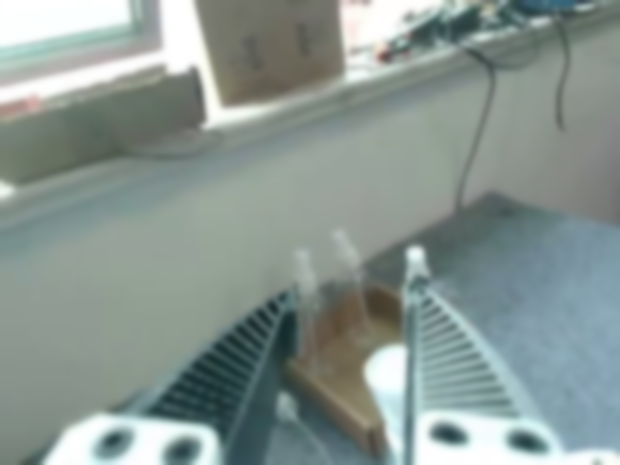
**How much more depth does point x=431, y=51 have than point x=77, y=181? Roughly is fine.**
8 in

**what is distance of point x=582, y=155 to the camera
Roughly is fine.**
37 in

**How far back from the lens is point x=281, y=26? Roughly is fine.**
20 in

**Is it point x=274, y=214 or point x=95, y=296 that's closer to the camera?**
Point x=95, y=296

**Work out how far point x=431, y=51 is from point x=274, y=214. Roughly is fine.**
12 in

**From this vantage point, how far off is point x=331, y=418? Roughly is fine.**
17 in

